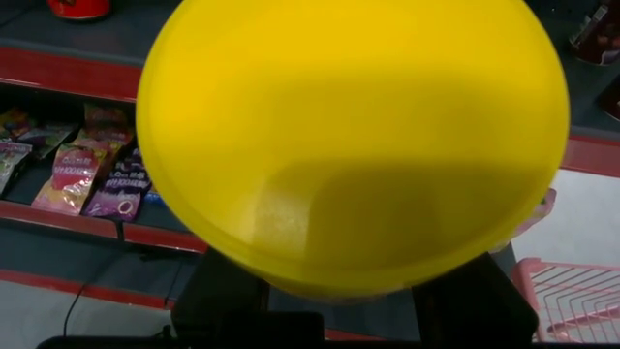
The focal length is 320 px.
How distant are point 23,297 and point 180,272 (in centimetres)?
52.0

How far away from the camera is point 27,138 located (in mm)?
783

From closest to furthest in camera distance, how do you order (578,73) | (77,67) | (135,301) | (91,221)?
1. (77,67)
2. (578,73)
3. (91,221)
4. (135,301)

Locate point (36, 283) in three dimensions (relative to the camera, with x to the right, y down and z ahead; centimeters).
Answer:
(-86.8, 34.5, 101.0)

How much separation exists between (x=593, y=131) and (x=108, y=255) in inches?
47.82

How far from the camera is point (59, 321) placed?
3.273 ft

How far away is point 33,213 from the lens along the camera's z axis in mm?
714

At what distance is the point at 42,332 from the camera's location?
0.990 m

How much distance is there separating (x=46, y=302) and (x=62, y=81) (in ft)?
3.309

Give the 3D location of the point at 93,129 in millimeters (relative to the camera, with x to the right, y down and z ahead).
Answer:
(-559, -119, 821)

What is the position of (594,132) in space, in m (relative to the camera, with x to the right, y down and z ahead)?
(0.327, -0.049, 0.363)

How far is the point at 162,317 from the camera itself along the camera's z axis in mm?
1001

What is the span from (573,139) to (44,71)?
0.597 m

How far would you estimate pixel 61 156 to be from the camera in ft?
2.442

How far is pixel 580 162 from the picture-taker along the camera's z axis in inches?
14.82

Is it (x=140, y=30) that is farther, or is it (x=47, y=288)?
(x=47, y=288)

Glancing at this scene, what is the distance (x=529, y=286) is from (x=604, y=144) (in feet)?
0.781

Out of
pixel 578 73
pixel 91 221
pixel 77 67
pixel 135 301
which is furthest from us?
pixel 135 301

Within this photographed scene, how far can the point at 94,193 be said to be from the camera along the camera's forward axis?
0.728 metres

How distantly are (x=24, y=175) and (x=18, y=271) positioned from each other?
17.74 inches

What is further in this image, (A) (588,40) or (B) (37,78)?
(A) (588,40)

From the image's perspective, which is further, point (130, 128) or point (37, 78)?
point (130, 128)

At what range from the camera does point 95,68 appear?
0.348 meters
